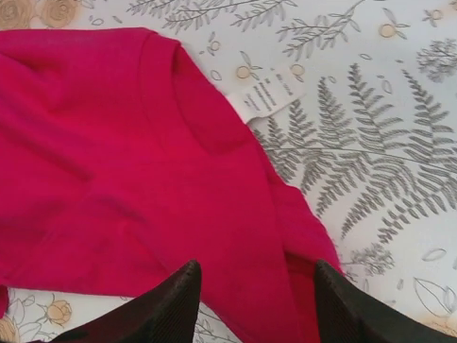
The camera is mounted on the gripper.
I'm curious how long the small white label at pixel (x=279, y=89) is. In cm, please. Approximately 4.1 centimeters.
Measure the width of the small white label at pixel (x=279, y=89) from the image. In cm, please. Approximately 2.3 centimeters.
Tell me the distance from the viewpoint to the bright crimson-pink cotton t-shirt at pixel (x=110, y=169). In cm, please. Approximately 20.5 centimeters.
